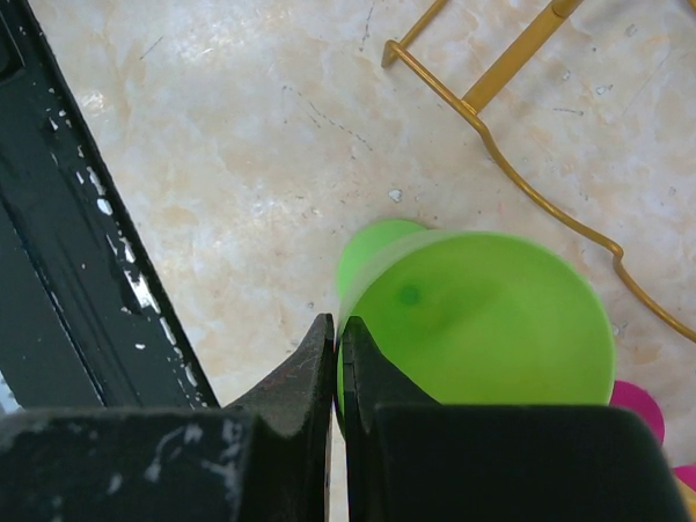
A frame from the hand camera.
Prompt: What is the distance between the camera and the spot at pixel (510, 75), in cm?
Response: around 23.3 cm

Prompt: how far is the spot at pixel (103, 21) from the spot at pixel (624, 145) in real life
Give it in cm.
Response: around 33.7 cm

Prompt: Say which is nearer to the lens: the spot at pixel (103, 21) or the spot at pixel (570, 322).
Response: the spot at pixel (570, 322)

